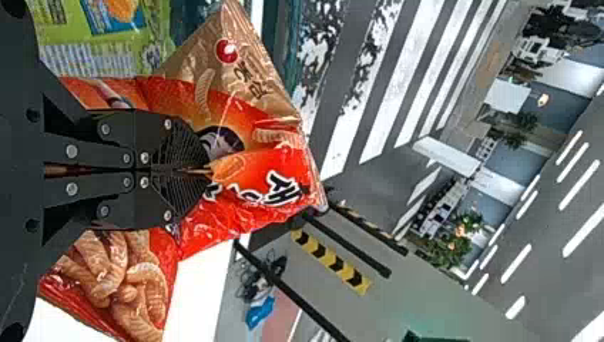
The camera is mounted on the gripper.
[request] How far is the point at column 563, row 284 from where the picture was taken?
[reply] Looks like 4.467 m.
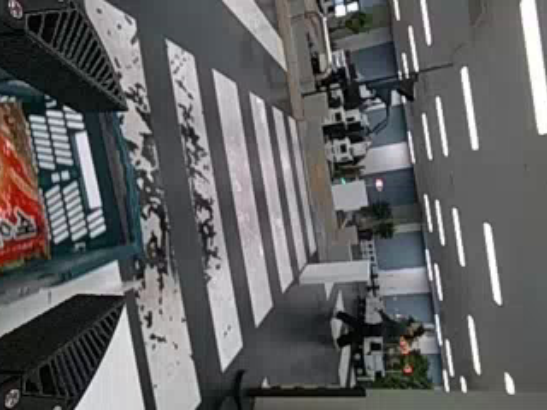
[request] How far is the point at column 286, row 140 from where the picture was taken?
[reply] Looks like 5.351 m.
